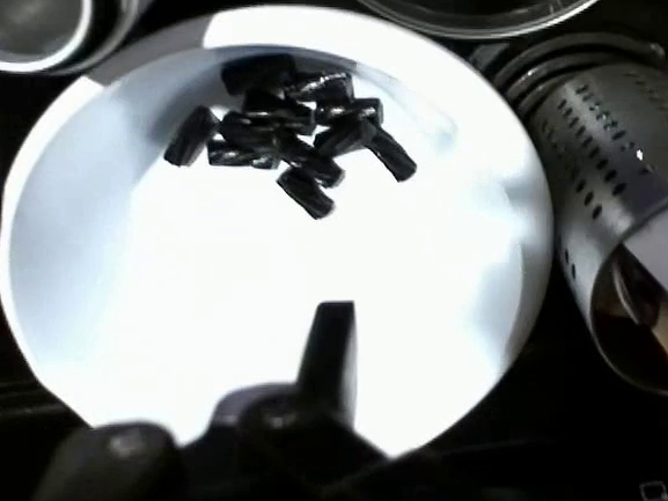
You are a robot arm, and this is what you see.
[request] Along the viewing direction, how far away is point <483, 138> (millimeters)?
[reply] Looks like 410 mm.
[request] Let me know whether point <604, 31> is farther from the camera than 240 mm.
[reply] yes
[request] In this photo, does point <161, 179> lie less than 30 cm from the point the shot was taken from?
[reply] no
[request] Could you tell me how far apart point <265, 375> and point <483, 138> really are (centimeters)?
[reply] Close to 22.4 cm.
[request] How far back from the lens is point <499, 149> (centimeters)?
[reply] Point <499, 149> sits about 41.4 cm away.
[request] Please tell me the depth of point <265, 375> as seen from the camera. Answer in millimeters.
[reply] It's 548 mm away.
